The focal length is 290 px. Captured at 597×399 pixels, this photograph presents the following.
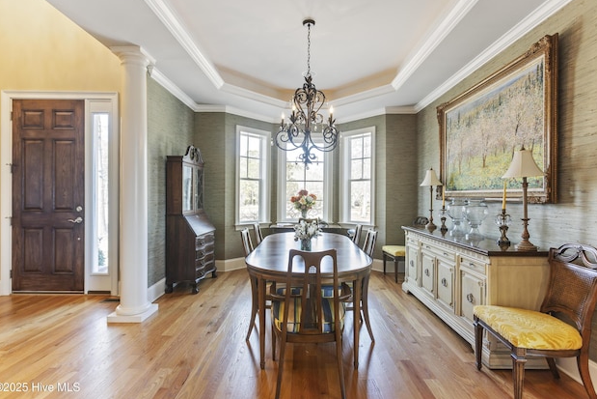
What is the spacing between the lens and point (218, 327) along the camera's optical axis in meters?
2.95

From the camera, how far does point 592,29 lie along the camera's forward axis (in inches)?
79.9

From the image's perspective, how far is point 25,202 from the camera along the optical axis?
389cm

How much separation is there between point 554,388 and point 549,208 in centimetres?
132

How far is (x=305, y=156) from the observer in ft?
10.4

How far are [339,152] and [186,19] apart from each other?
3479 millimetres

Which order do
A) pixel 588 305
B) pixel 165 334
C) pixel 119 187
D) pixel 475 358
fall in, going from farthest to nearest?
pixel 119 187 > pixel 165 334 > pixel 475 358 > pixel 588 305

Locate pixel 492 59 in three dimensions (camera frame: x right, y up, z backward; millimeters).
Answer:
(2043, 1473, -3082)

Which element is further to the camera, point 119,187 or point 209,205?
point 209,205

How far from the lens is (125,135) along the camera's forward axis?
10.3 ft

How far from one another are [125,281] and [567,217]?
4.07 metres

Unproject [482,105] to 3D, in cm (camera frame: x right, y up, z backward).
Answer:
(202, 102, -321)

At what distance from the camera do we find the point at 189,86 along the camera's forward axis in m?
4.28

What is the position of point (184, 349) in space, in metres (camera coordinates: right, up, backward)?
(-0.98, -1.28, -2.54)

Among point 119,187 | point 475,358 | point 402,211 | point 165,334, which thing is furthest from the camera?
point 402,211

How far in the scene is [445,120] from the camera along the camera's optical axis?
4.04 metres

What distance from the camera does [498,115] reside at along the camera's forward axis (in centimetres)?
296

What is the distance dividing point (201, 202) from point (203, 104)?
1.69 meters

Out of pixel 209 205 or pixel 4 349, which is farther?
pixel 209 205

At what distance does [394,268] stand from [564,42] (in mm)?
3419

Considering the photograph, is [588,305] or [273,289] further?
[273,289]

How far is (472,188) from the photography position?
3393 millimetres

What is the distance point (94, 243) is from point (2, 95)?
225 centimetres
